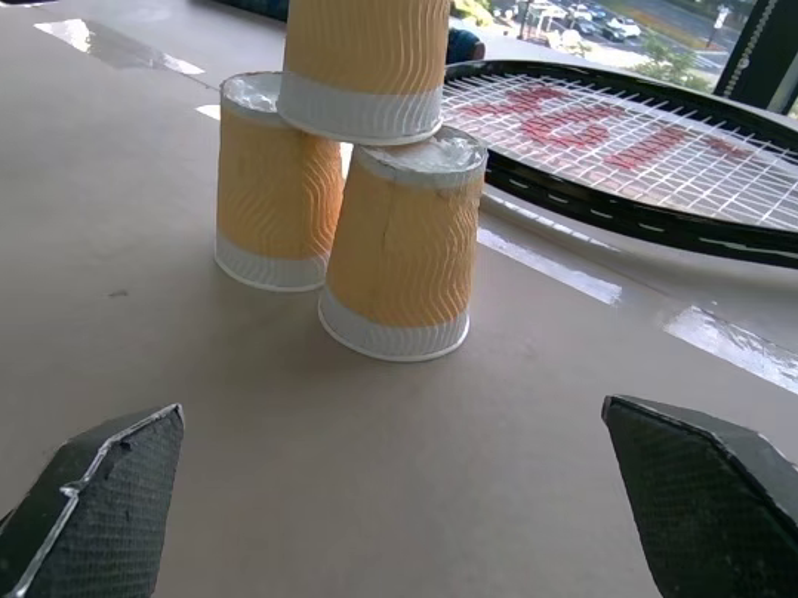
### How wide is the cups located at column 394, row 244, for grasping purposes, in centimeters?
about 6 centimeters

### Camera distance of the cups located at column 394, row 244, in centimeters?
about 23 centimeters

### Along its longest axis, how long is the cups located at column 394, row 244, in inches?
about 3 inches

